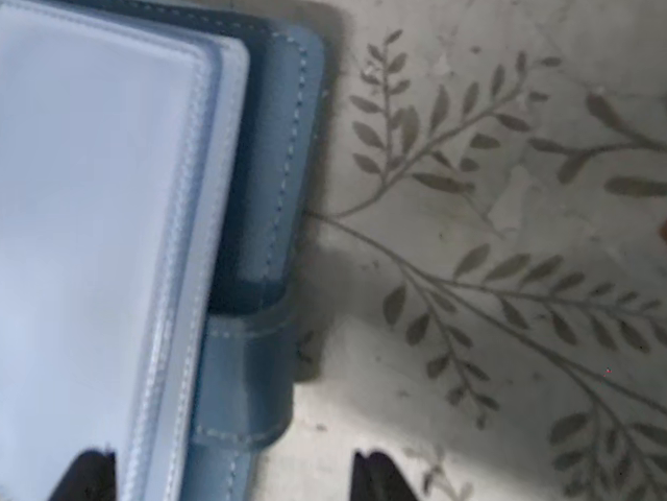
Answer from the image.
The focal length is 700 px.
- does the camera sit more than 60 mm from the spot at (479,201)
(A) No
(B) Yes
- (B) Yes
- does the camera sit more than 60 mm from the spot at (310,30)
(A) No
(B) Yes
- (B) Yes
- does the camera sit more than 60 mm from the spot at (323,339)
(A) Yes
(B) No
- (A) Yes
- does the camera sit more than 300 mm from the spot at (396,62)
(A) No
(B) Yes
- (A) No
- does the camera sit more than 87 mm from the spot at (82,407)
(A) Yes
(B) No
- (A) Yes
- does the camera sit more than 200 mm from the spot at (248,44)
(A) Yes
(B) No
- (B) No
